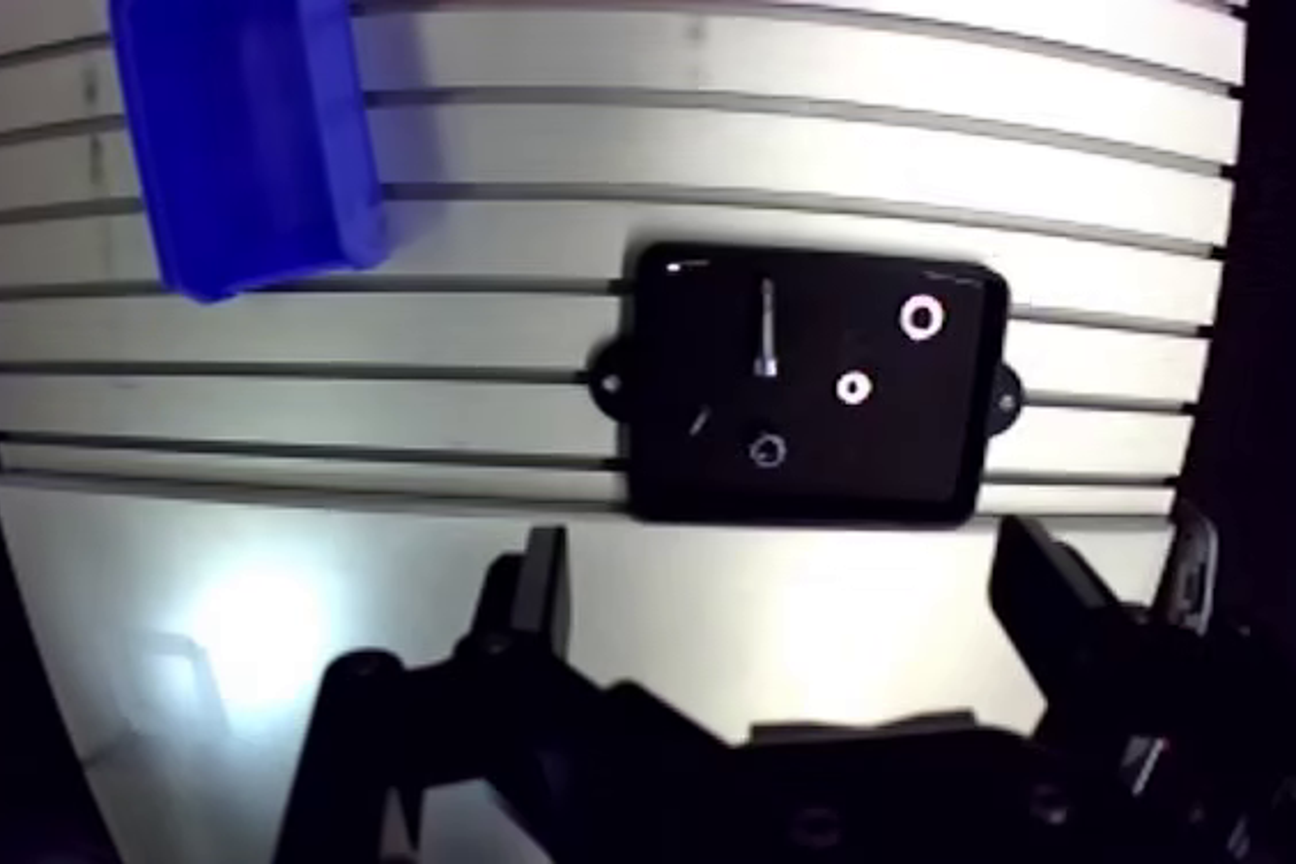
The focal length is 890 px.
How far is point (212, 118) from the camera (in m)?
0.410
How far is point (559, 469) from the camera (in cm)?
49.7
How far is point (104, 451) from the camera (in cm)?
50.0
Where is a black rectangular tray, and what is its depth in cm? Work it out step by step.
Position in the image: (934, 460)
Endpoints: (799, 524), (807, 248)
Size in the image = sqrt((807 - 799)^2 + (524 - 248)^2) = 276 px
True size: about 15.4 cm
Distance from the camera = focal length * true size / size in the image = 890 * 15.4 / 276 = 49.7 cm
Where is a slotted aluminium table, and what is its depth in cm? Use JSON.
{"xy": [465, 426], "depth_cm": 48.8}
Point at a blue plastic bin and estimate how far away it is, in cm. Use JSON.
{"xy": [247, 139], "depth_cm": 42.8}
